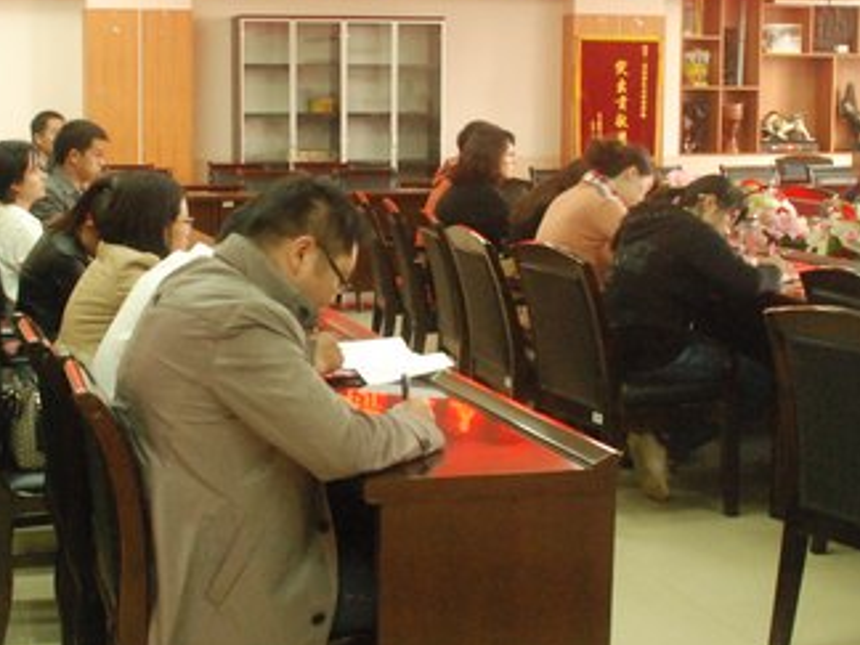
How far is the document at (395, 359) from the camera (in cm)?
381.5
